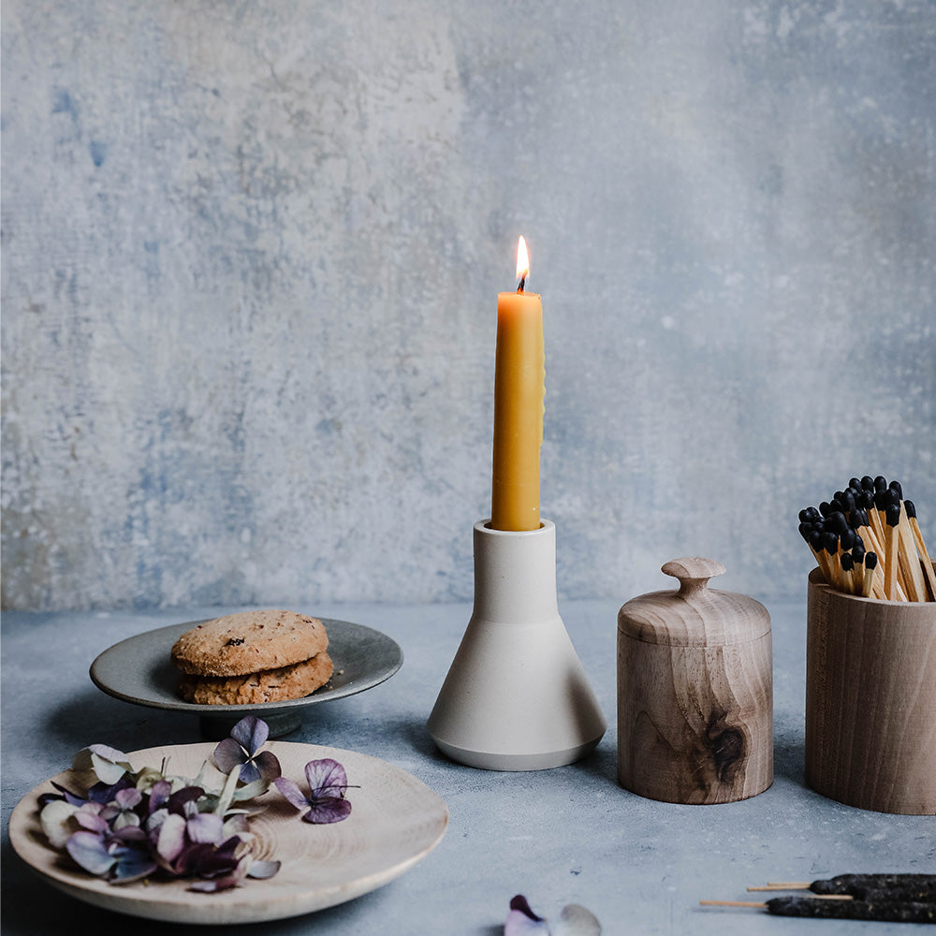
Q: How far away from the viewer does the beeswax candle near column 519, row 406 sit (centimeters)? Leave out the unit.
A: 70.8
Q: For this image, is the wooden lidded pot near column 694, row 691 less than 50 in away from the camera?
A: yes
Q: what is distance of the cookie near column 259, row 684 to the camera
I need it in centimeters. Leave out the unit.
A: 71.6
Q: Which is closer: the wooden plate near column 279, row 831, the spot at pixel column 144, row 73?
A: wooden plate near column 279, row 831
